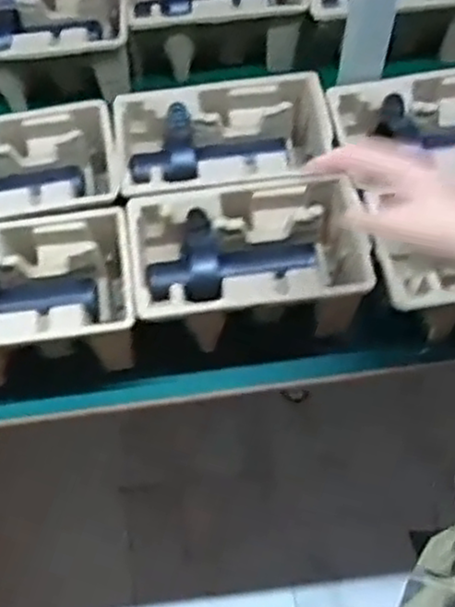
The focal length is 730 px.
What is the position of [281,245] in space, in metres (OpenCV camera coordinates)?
(0.055, -0.058, 0.768)

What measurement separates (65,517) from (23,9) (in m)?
0.905

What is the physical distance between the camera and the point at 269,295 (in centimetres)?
70.5

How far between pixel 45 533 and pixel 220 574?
35.5cm

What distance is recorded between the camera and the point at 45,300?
0.733m

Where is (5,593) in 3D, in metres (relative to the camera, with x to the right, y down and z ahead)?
(-0.418, 0.545, 1.316)

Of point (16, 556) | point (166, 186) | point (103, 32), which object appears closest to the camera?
point (166, 186)

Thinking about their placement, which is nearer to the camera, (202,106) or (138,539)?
(202,106)

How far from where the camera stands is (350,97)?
0.839 meters

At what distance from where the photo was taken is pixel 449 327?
0.792 metres

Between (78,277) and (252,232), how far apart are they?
187 mm

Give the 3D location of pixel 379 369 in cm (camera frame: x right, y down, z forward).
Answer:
(16.0, 7.1, 79.0)

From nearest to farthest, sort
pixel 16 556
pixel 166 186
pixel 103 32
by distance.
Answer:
pixel 166 186, pixel 103 32, pixel 16 556

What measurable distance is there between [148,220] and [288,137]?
197mm

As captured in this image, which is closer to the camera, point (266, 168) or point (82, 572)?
point (266, 168)

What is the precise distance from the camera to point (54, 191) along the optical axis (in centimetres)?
75.6

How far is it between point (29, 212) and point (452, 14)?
587mm

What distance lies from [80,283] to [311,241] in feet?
0.791

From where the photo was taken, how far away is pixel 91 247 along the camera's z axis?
28.73 inches

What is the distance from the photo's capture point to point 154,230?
77.6cm

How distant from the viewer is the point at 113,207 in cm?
75.2

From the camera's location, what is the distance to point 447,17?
0.971 meters
